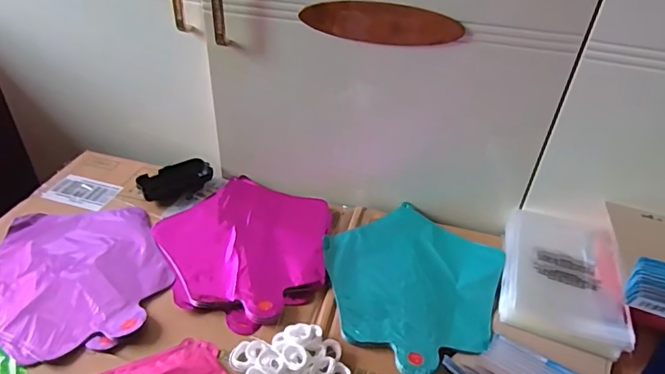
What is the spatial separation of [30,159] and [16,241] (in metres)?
0.447

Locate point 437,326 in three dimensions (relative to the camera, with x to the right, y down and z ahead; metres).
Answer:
(0.120, 0.160, 0.553)

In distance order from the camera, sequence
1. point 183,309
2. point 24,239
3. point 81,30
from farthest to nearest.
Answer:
point 81,30 → point 24,239 → point 183,309

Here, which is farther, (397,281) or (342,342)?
(397,281)

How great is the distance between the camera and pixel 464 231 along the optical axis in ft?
2.390

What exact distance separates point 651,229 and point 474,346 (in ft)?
0.949

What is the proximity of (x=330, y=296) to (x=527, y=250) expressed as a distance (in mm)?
262

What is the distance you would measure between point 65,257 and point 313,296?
324 millimetres

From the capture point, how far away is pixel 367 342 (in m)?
0.536

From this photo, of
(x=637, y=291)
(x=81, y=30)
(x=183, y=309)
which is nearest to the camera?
(x=637, y=291)

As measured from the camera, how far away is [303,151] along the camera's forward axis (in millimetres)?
710

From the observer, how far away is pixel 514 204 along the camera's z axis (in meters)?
0.708

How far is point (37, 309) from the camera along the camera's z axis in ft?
1.797

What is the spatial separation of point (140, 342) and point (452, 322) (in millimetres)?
353

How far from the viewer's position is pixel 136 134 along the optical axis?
1.096m

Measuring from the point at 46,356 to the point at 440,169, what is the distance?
1.847 feet

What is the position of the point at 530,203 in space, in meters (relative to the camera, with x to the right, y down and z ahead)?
(0.289, 0.023, 0.700)

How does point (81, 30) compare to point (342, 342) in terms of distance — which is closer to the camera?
point (342, 342)

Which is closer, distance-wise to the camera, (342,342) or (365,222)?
(342,342)

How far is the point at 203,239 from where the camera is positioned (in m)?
0.645

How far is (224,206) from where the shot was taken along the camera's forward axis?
2.352 ft

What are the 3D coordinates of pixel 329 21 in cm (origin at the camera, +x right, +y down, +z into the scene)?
(-0.4, -20.5, 58.3)

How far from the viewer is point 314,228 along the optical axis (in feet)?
2.240
